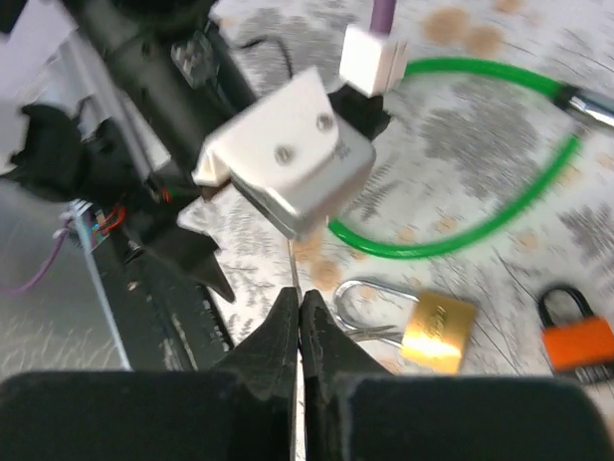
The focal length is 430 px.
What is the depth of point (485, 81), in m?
0.370
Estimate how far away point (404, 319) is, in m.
0.361
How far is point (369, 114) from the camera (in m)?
0.155
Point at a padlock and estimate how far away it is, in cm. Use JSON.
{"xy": [589, 360], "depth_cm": 28.2}
